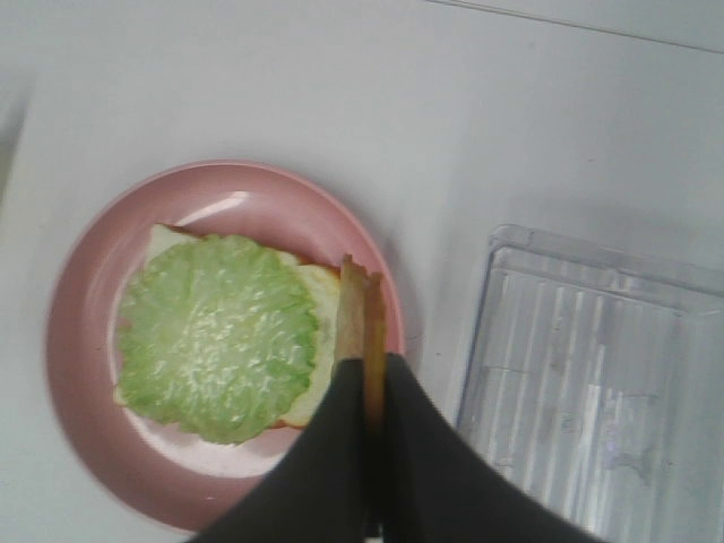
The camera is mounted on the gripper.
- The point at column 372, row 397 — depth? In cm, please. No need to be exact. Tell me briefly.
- Estimated at 10 centimetres.
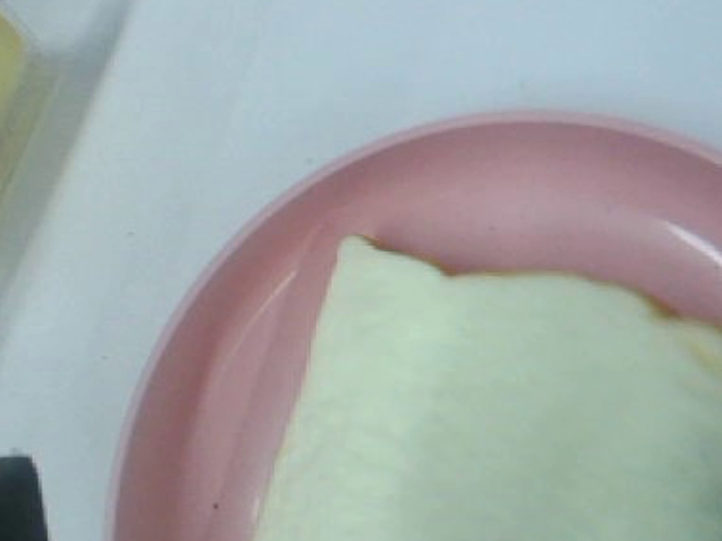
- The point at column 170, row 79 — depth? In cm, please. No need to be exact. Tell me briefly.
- Estimated at 31 centimetres.
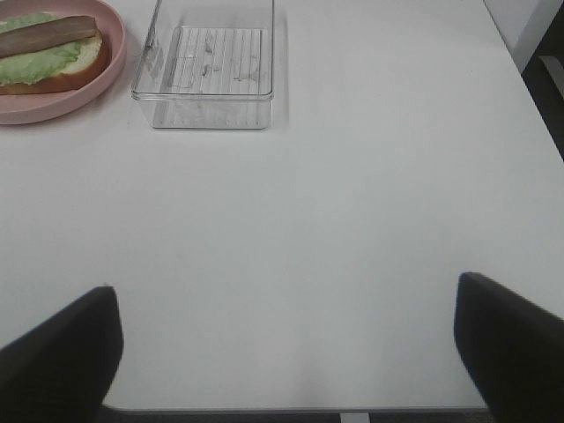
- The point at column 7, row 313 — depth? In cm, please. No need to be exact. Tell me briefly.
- Estimated at 34 centimetres.
